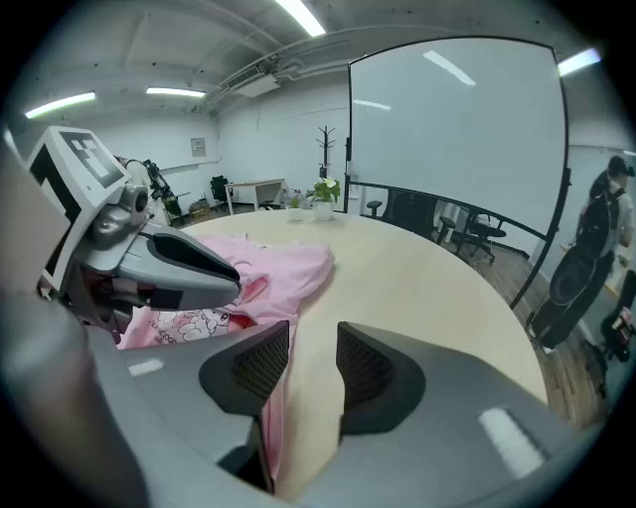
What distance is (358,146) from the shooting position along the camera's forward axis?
33.66 inches

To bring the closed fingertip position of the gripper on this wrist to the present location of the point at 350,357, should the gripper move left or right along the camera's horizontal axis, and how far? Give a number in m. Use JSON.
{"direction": "right", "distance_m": 0.029}

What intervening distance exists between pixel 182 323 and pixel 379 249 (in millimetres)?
391

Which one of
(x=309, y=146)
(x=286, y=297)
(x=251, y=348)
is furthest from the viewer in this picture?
(x=309, y=146)

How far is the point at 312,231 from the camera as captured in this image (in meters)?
0.433

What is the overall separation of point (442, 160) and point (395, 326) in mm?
812

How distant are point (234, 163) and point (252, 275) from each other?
4.823m

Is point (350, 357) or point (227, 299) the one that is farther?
point (227, 299)

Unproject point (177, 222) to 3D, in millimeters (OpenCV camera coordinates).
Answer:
(-3596, -703, 3085)

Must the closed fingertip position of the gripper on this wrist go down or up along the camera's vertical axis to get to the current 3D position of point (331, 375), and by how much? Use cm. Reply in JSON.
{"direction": "down", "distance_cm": 6.6}

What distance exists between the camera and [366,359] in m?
0.067

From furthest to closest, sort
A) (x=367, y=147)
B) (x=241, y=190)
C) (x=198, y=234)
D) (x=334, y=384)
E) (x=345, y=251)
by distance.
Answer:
(x=241, y=190), (x=367, y=147), (x=198, y=234), (x=345, y=251), (x=334, y=384)

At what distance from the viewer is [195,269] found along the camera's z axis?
105mm

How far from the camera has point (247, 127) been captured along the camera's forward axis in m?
3.027

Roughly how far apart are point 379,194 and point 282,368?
2873 mm

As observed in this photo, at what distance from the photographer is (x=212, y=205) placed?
4111 millimetres

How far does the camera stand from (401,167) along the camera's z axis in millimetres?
699

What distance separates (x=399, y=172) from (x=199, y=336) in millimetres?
1000

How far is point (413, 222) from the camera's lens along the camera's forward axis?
47.26 inches

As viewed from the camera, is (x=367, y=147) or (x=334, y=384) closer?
(x=334, y=384)

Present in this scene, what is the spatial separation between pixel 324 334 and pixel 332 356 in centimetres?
2.7

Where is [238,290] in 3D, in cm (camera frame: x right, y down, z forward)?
(-7.3, 3.9, 13.3)

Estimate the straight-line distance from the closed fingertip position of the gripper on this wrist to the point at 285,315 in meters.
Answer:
0.059

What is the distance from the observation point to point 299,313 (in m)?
0.184

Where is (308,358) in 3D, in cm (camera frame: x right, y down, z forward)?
(-0.7, 11.1, 13.3)

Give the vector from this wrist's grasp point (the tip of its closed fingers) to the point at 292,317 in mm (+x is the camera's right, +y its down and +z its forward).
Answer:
(-18, 25, 54)

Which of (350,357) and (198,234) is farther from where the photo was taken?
(198,234)
